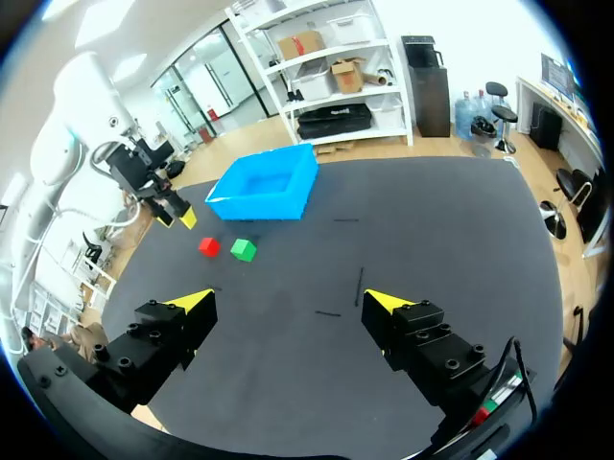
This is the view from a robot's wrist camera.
shallower of the point at (x=366, y=366) and the point at (x=289, y=219) = point at (x=366, y=366)
estimated 3D distance, the cubes at (x=209, y=246) to the point at (x=361, y=133) (m) = 1.707
the point at (x=159, y=332) → the point at (x=174, y=112) length (m) = 5.297
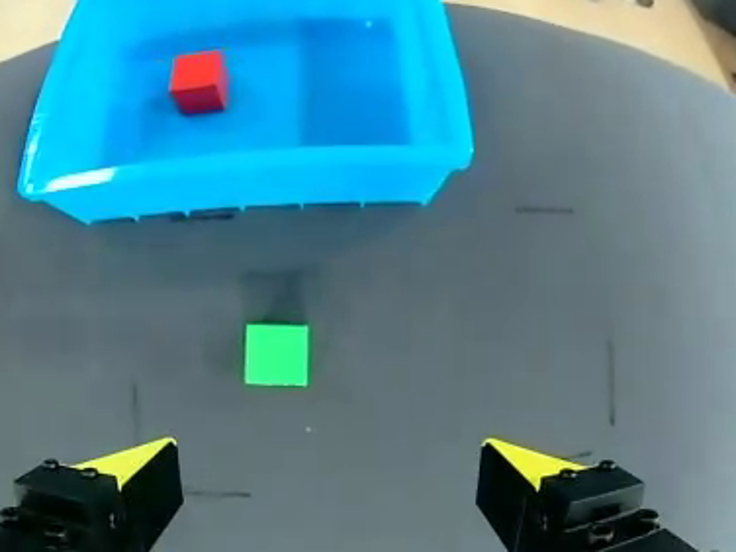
shallower of the red cube at (x=196, y=81) and the point at (x=519, y=488) = point at (x=519, y=488)
estimated 3D distance, the green cube at (x=276, y=355) to the red cube at (x=196, y=81) (m) = 0.167
the point at (x=14, y=165) → the point at (x=124, y=141) length (m) = 0.112
